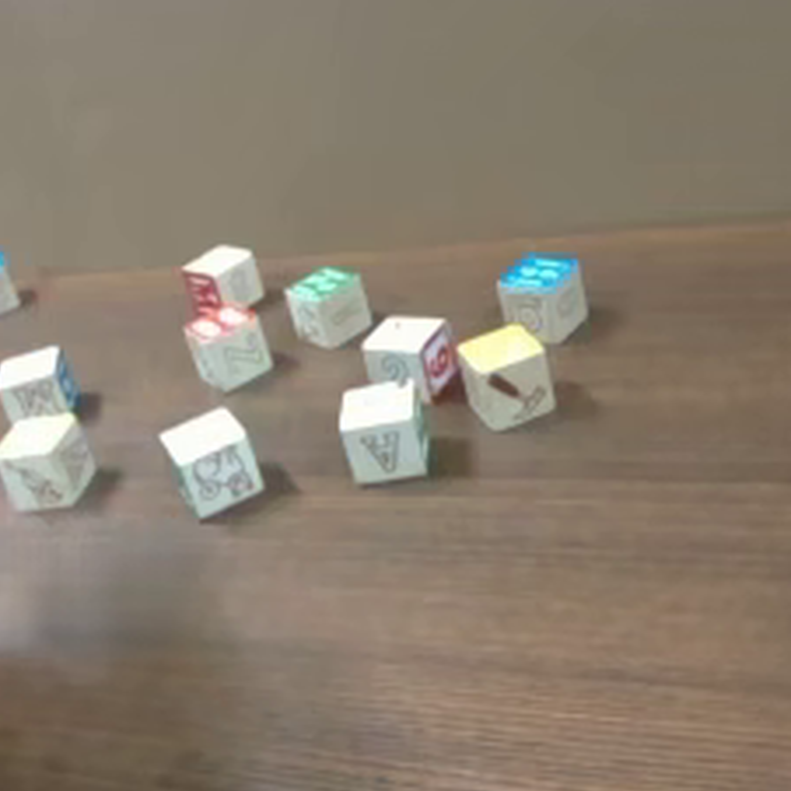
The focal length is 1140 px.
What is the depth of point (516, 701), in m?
0.338
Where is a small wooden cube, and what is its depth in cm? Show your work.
Position in the image: (505, 355)
Edges: (493, 334), (522, 421)
Span in the image = sqrt((522 - 493)**2 + (421 - 334)**2) = 92 px
Physical span ~ 3.8 cm
Distance from the camera = focal length * physical span / span in the image = 1140 * 3.8 / 92 = 47.1 cm
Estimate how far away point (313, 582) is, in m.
0.408
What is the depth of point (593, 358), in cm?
50.7
